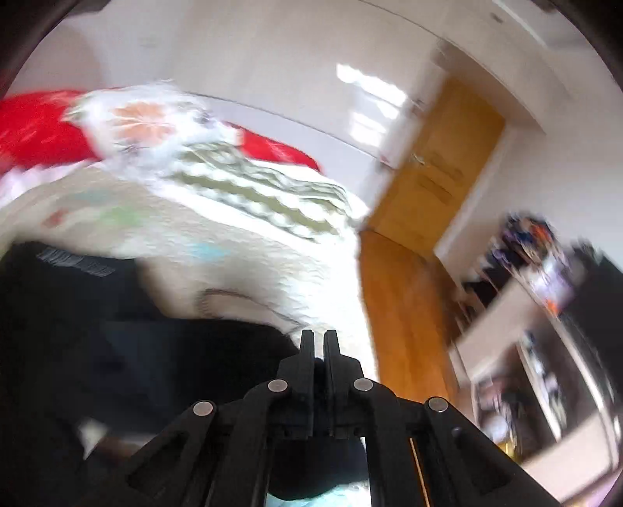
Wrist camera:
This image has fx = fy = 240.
**Quick check: how far is pixel (127, 314) from pixel (220, 233), in centimetres? Just the number.**
21.8

**Report the depth value at pixel (389, 377). In centimetres, please. Just the number.**
104.3

**Range to pixel (411, 378), in centimetres? Just the number.**
108.9

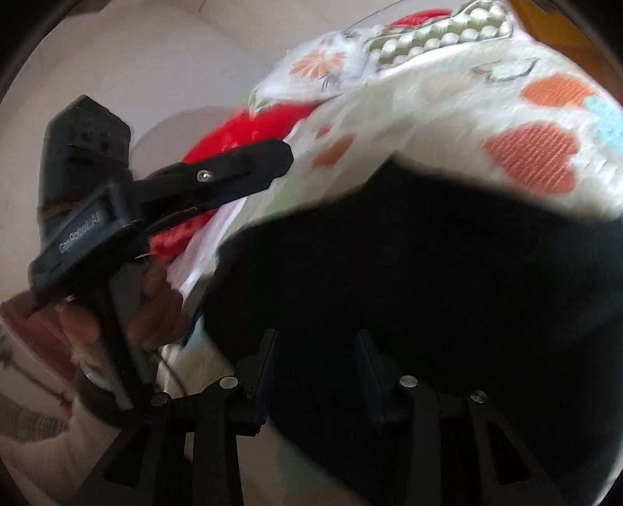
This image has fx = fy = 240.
**Quick check: how far is pixel (418, 134) from pixel (265, 198), in centimetres? Just the number.**
33.2

**Report the depth value at pixel (166, 132). In centimetres, please. Just the number.**
129.5

**Range to pixel (265, 198), in centimetres? Just the number.**
47.4

